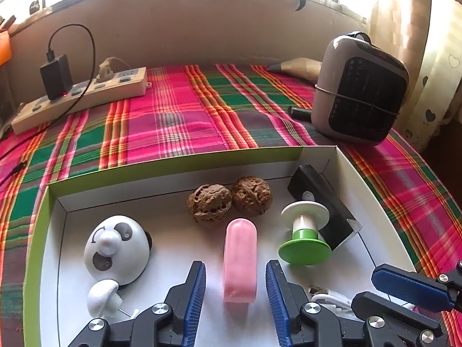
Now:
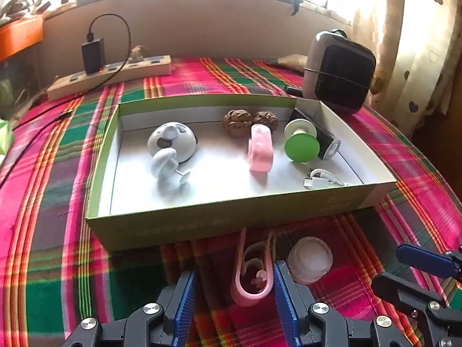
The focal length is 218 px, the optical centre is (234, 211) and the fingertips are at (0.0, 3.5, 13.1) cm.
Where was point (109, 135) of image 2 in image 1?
[39, 236]
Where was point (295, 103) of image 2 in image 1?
[301, 153]
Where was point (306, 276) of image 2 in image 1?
out of view
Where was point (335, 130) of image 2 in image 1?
[354, 195]
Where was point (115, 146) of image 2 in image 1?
[53, 246]
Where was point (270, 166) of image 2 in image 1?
[253, 298]
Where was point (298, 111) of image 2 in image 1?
[303, 171]
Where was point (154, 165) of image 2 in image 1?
[90, 310]
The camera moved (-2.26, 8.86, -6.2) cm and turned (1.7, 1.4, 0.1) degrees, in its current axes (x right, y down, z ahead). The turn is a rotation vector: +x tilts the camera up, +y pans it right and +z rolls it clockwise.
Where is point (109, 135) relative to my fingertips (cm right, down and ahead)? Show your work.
Match in image 1: (39, 236)
Lens distortion: too large to triangulate
Depth by eye ~ 14.9 cm
Right of the camera ~ -10.2 cm
Down from the camera ~ -6.2 cm
Offset = (right, down, depth) - fingertips = (-10.2, -6.2, 14.9) - (0.0, 3.5, 13.1) = (-10.2, -9.7, 1.8) cm
Between the fingers? no
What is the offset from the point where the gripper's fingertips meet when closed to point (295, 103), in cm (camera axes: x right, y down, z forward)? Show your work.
Match in image 1: (301, 153)
Lens distortion: too large to triangulate
Depth by eye ~ 23.3 cm
Right of the camera ~ 7.4 cm
Down from the camera ~ -13.1 cm
Offset = (right, down, depth) - fingertips = (7.4, -13.1, 23.3) - (0.0, 3.5, 13.1) = (7.4, -16.6, 10.2) cm
Between the fingers? no
